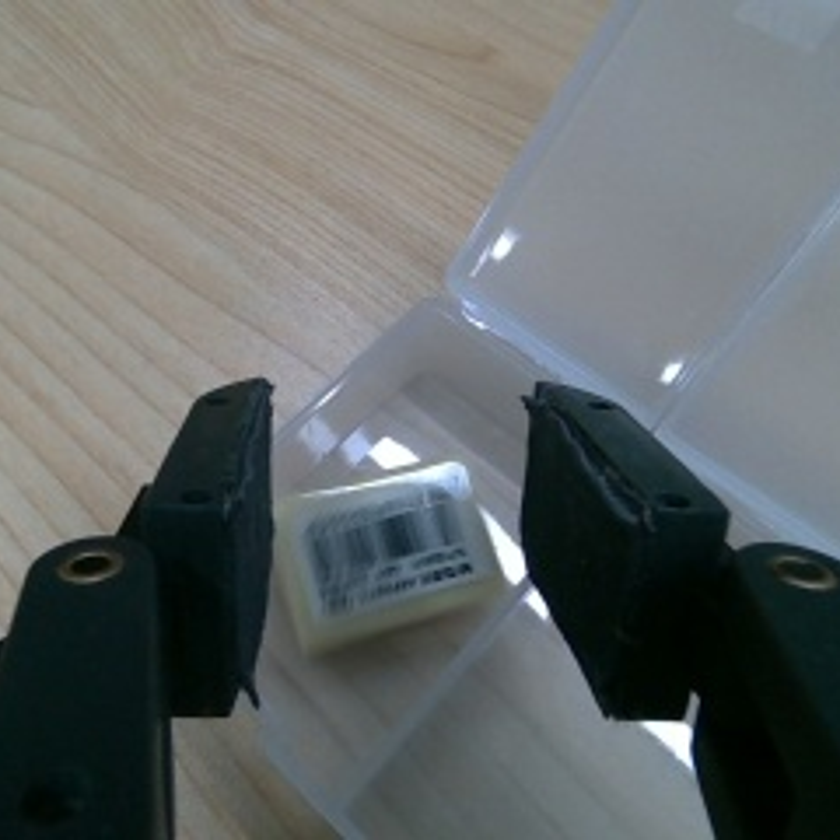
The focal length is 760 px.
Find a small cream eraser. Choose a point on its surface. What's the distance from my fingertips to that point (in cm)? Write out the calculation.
Where the fingertips would meet: pixel (398, 464), depth ≈ 11.2 cm
Small cream eraser: pixel (383, 551), depth ≈ 12.3 cm
Ahead = object depth − fingertip depth = 12.3 − 11.2 = 1.1 cm
Right of the fingertips ≈ -0.2 cm
Down from the fingertips ≈ 1.5 cm
Distance = √(ahead² + right² + down²) = √(1.1² + (-0.2)² + 1.5²) = 1.9 cm
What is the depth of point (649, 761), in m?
0.112
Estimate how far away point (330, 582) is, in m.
0.120
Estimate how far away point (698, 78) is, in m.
0.111
